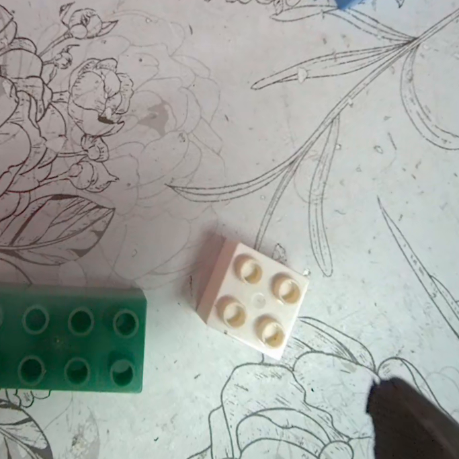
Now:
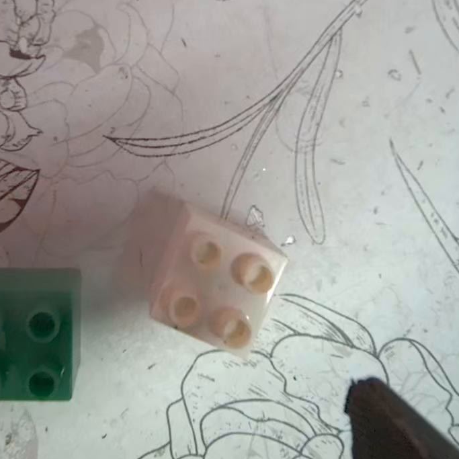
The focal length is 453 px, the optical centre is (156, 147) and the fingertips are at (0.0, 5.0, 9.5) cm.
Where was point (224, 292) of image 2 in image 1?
[264, 303]
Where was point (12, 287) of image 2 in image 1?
[99, 295]
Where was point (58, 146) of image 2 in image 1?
[130, 191]
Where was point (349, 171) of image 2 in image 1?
[349, 219]
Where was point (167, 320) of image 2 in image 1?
[219, 327]
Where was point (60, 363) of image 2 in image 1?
[136, 359]
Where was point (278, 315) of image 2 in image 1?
[298, 335]
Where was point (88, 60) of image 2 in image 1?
[156, 127]
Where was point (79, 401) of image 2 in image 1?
[138, 405]
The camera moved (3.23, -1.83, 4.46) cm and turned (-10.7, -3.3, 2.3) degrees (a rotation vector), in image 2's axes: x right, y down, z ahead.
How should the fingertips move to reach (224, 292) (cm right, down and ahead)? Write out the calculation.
Match in image 1: (264, 303)
Lens distortion: small
With the camera's turn undone = (264, 303) rotated by (10.7, 3.3, -2.3) degrees = (291, 210)
Disparity in y = 210 - 292 = -82 px
Pixels from centre = 210 - 147 = 63 px
Depth = (focal length · move down - pixels from centre · move ahead) / disparity = (453 · (-1.83) - 63 · 4.46) / (-82) = (-828.99 - 280.98) / (-82) = -1109.97 / (-82) = 13.5 cm
Right of the camera ≈ 2.0 cm
Down from the camera ≈ 4.1 cm
Offset = (right, down, depth) - fingertips = (2.0, 4.1, 13.5) - (0.0, 5.0, 9.5) = (2.0, -0.9, 4.0) cm
If I closed now, would that point be between the fingertips? no
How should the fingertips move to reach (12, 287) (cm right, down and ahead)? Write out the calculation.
Match in image 1: (99, 295)
Lens distortion: small
With the camera's turn undone = (99, 295) rotated by (10.7, 3.3, -2.3) degrees = (131, 207)
Disparity in x = 131 - 12 = 119 px
Pixels from centre = 131 - 156 = -25 px
Depth = (focal length · move right - pixels from centre · move ahead) / disparity = (453 · 3.23 - (-25) · 4.46) / 119 = (1463.19 - (-111.5)) / 119 = 1574.69 / 119 = 13.2 cm
Right of the camera ≈ -4.2 cm
Down from the camera ≈ 3.8 cm
Offset = (right, down, depth) - fingertips = (-4.2, 3.8, 13.2) - (0.0, 5.0, 9.5) = (-4.2, -1.2, 3.7) cm
If I closed now, would that point be between the fingertips? no
